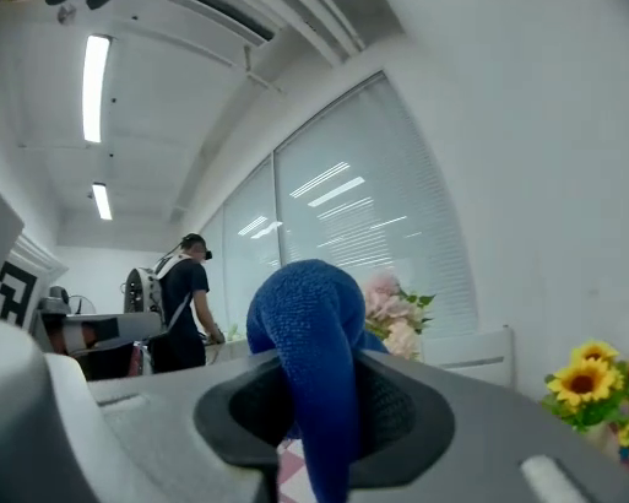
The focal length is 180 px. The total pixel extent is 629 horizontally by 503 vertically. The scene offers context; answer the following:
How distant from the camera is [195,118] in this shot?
6.508 feet

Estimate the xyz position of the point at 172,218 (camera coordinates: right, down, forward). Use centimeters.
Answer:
(-358.0, -83.1, 405.0)

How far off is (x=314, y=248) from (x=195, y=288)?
774 millimetres

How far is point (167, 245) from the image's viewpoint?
163.80 inches

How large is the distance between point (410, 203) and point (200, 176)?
3646 millimetres

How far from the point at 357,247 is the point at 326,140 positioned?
79.1 centimetres

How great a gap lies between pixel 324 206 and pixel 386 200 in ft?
1.308

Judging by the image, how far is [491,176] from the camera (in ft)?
1.683

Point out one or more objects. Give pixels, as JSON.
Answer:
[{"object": "cloth", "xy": [312, 376]}]

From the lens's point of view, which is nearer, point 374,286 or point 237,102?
point 374,286

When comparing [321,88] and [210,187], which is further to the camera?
[210,187]

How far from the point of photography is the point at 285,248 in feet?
4.356

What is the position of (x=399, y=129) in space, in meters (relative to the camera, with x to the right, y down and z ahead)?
(0.437, -0.654, 0.823)

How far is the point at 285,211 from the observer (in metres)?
1.376

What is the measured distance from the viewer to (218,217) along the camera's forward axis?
7.609 feet

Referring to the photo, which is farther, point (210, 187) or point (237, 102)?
point (210, 187)

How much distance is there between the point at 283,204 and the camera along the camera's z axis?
1.397 m

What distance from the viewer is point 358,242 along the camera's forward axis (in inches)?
36.93
